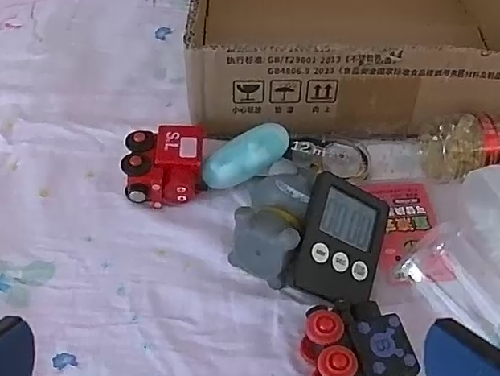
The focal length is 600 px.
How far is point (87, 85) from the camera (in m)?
0.448
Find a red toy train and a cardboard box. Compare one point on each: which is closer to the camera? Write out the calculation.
Red toy train: at (163, 165), depth ~ 36.3 cm
Cardboard box: at (324, 23), depth ~ 49.0 cm
Comparison: 36.3 < 49.0
Closer: red toy train
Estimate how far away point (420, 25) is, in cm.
48.8
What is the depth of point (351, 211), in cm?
33.2
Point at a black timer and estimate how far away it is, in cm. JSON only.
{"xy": [338, 256], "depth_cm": 31.9}
